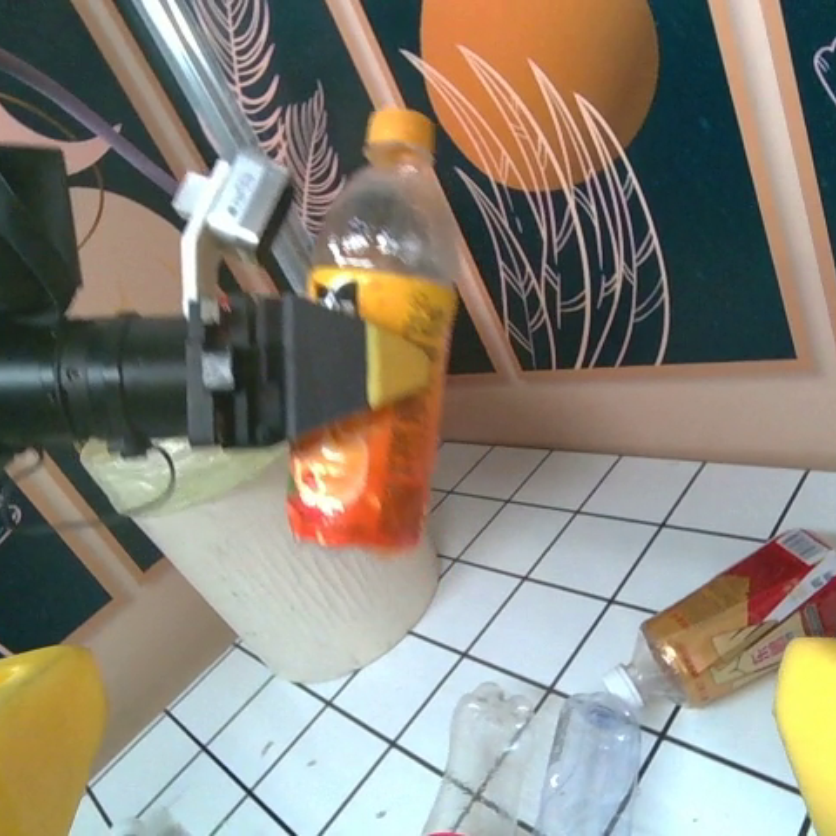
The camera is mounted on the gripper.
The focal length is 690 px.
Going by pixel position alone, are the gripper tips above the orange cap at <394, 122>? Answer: no
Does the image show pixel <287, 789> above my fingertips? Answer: no
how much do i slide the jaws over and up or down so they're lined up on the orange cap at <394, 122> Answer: left: 17 millimetres / up: 56 millimetres
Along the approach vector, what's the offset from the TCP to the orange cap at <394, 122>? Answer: 289 millimetres
